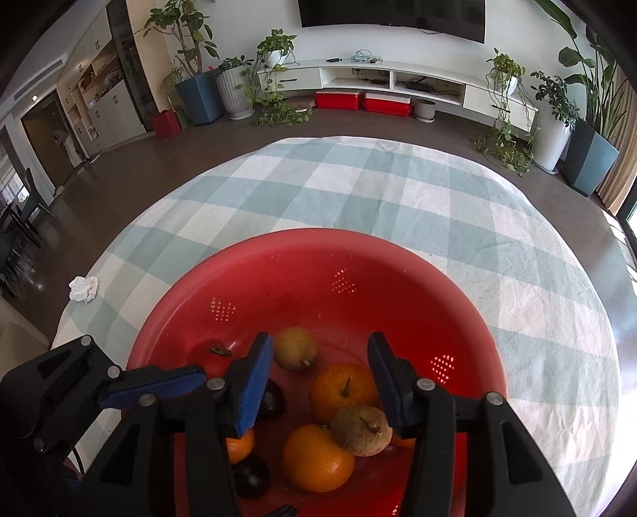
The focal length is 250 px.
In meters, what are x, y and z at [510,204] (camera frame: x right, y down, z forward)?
(0.232, -0.088, 0.220)

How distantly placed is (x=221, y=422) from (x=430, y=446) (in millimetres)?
61

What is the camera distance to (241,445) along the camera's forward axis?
0.323 ft

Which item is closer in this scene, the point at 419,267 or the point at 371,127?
the point at 419,267

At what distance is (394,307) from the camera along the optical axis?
135mm

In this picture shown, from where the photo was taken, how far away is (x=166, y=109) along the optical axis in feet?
5.578

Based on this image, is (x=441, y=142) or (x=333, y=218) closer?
(x=333, y=218)

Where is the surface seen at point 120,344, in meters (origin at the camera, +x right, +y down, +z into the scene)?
(-0.187, 0.065, 0.166)

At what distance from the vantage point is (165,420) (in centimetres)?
5.8

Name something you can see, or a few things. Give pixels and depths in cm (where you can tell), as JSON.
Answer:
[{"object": "round red plastic colander bowl", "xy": [398, 274], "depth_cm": 12.7}, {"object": "checked tablecloth-covered round table", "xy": [398, 191], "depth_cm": 24.1}, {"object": "stemmed orange", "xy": [342, 391], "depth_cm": 11.3}, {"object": "crumpled white tissue", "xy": [83, 288]}, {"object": "brownish pear", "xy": [295, 348], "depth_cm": 13.6}]

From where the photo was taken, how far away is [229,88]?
1.458 metres

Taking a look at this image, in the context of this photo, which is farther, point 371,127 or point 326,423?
point 371,127

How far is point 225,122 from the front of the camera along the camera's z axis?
5.900 feet

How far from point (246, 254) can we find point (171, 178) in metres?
1.688

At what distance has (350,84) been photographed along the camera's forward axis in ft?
4.492

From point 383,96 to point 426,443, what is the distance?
1.931m

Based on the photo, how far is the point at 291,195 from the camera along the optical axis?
25.3 centimetres

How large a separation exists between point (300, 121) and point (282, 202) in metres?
1.640
